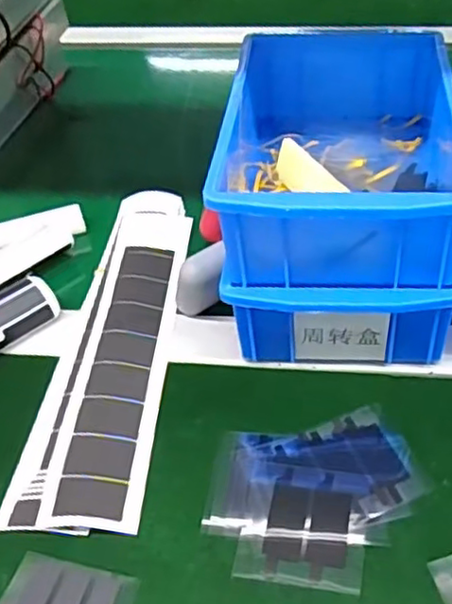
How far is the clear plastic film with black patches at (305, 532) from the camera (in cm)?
32.5
